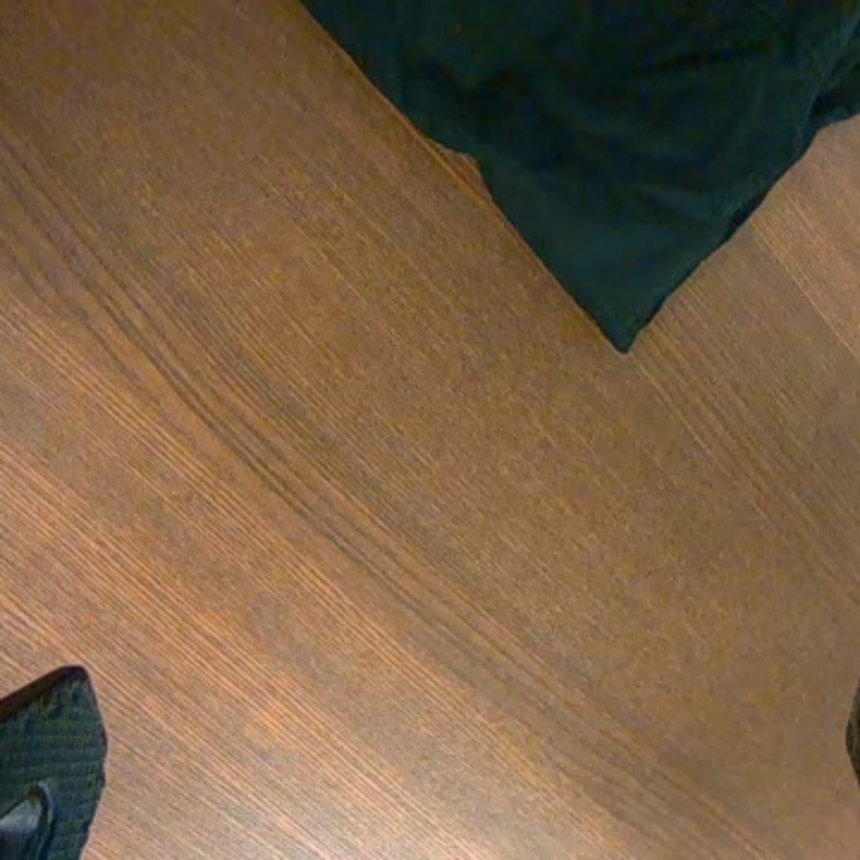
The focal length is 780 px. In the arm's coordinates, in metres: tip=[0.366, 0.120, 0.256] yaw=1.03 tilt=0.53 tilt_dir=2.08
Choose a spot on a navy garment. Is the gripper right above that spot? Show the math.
Navy garment: pixel (636, 108)
Going straight down, the gripper lands at: (314, 504)
Gap right in the picture ≈ 0.136 m
Gap up in the picture ≈ 0.181 m
Picture right, in the arm's axes = (cos(yaw), sin(yaw)) = (cos(1.03), sin(1.03)) = (0.515, 0.857)
Picture up, in the arm's axes = (-sin(yaw), cos(yaw)) = (-0.857, 0.515)
Move = gap right × picture right + gap up × picture up = 0.136 × (0.515, 0.857) + 0.181 × (-0.857, 0.515) = (-0.085, 0.210) m
Target = tip + move = (0.366, 0.120) + (-0.085, 0.210) = (0.281, 0.330) m
Length of the move = √((-0.085)² + 0.210²) = 0.227 m
Lined up (within 0.02 m)? 0.227 ≥ 0.02, so no
